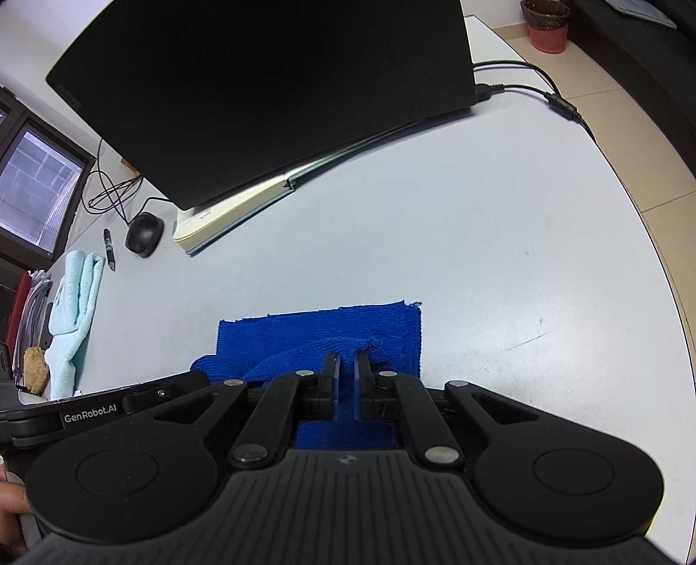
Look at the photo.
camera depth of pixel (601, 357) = 14.8 cm
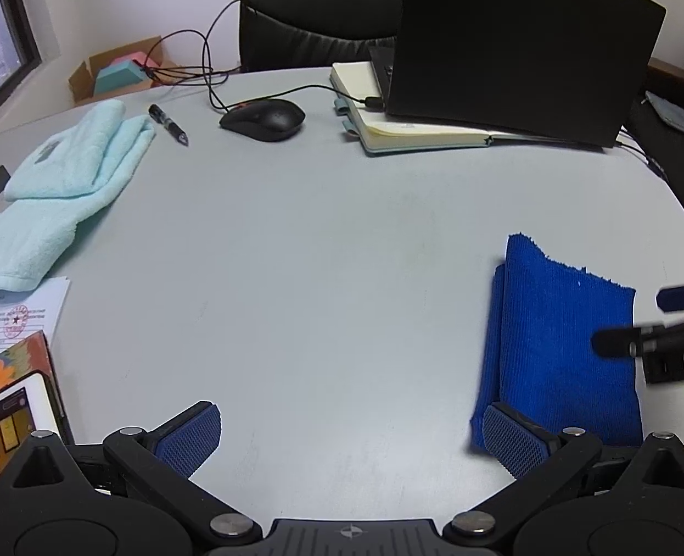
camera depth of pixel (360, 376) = 27.7 cm
